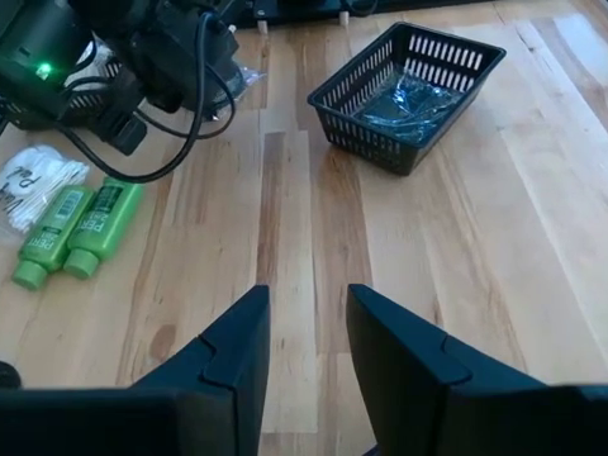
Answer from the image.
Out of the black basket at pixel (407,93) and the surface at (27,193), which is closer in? the surface at (27,193)
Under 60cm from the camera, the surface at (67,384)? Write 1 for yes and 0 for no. 1
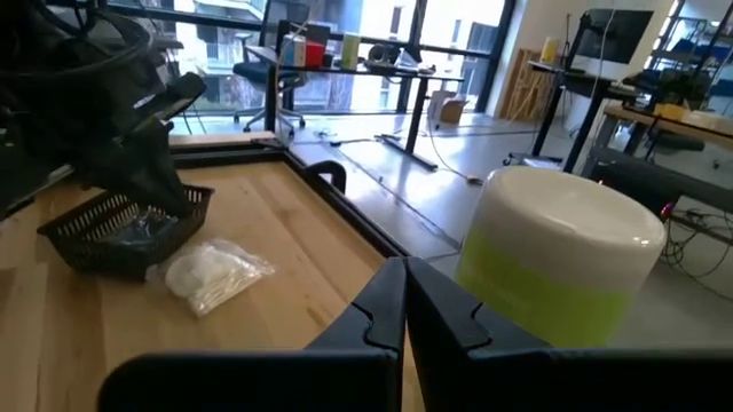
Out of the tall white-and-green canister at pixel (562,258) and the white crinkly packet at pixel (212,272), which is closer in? the tall white-and-green canister
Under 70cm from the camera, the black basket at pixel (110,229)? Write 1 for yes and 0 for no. 1
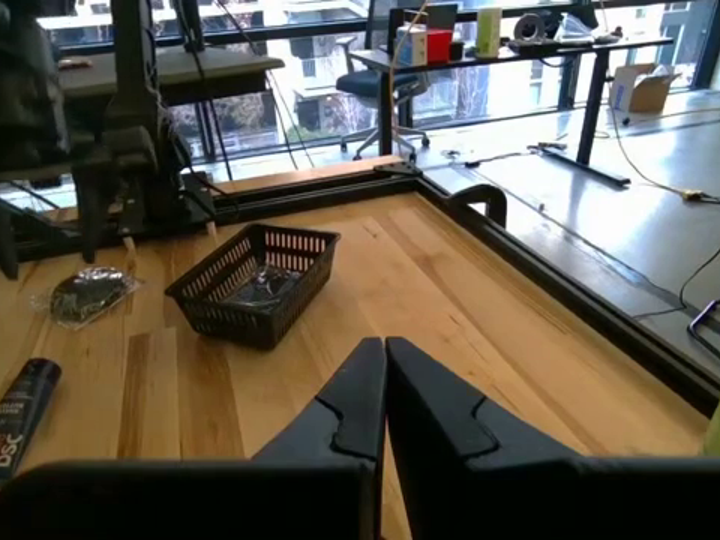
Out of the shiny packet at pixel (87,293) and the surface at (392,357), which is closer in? the surface at (392,357)
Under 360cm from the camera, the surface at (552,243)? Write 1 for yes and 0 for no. 1
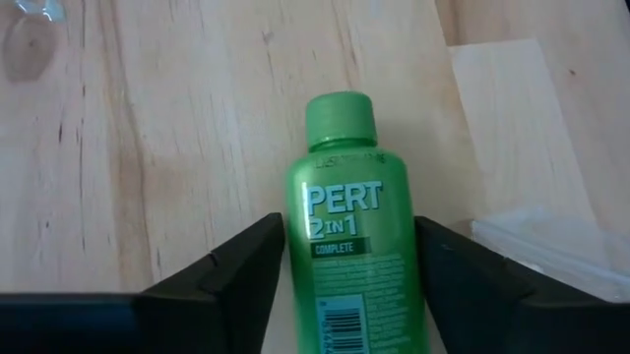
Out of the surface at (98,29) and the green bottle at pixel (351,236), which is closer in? the green bottle at pixel (351,236)
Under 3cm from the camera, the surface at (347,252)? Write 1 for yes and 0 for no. 0
